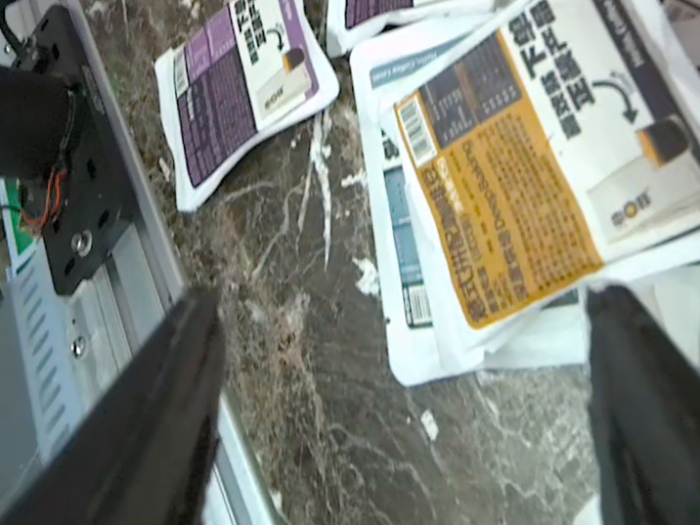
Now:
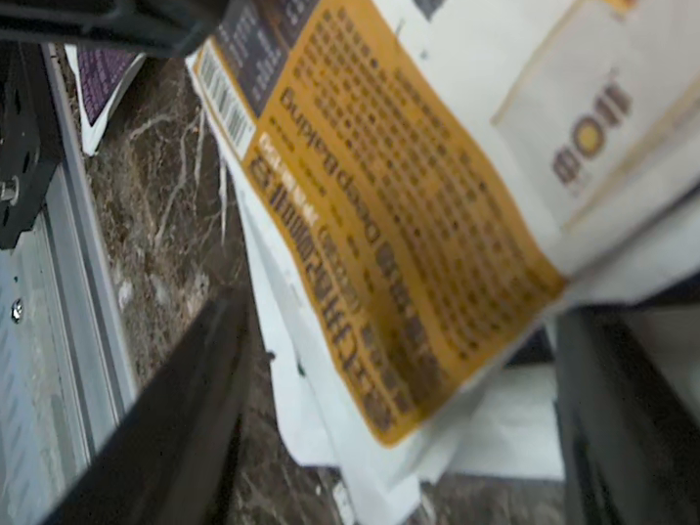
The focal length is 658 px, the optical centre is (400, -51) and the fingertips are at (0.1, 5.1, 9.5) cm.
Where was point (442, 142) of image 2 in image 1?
[557, 193]
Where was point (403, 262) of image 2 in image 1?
[515, 241]
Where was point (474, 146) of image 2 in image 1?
[574, 199]
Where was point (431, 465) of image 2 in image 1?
[493, 343]
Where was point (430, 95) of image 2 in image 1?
[558, 171]
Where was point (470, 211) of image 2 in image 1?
[563, 226]
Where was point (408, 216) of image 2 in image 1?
[525, 220]
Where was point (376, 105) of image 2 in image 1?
[525, 166]
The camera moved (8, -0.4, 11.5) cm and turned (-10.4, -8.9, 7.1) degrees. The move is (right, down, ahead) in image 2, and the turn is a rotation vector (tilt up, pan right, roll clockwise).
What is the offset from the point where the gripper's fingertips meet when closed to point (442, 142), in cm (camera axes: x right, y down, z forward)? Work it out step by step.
Match in image 1: (557, 193)
Lens distortion: small
Corrected for the turn = (557, 193) rotated by (10.4, 8.9, -7.1) degrees = (682, 46)
Parallax in x = 682 − 442 = 240 px
Pixels from centre = 682 − 400 = 282 px
Depth = (focal length × move right − pixels from centre × move ahead) ÷ parallax = (658 × 8 − 282 × 11.5) ÷ 240 = (5264 − 3243) ÷ 240 = 2021 ÷ 240 = 8.4 cm
Right of the camera ≈ 0.5 cm
Down from the camera ≈ 2.3 cm
From the fingertips = (right, down, depth) − fingertips = (0.5, 2.3, 8.4) − (0.1, 5.1, 9.5) = (0.4, -2.8, -1.1) cm
Would the fingertips close on that exact spot? no
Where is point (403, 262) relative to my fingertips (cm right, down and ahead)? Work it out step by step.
Match in image 1: (515, 241)
Lens distortion: small
Corrected for the turn = (515, 241) rotated by (10.4, 8.9, -7.1) degrees = (642, 95)
Parallax in x = 642 − 403 = 239 px
Pixels from centre = 642 − 400 = 242 px
Depth = (focal length × move right − pixels from centre × move ahead) ÷ parallax = (658 × 8 − 242 × 11.5) ÷ 239 = (5264 − 2783) ÷ 239 = 2481 ÷ 239 = 10.4 cm
Right of the camera ≈ 0.0 cm
Down from the camera ≈ 4.6 cm
From the fingertips = (right, down, depth) − fingertips = (0.0, 4.6, 10.4) − (0.1, 5.1, 9.5) = (-0.1, -0.5, 0.9) cm
Would the fingertips close on that exact spot? maybe
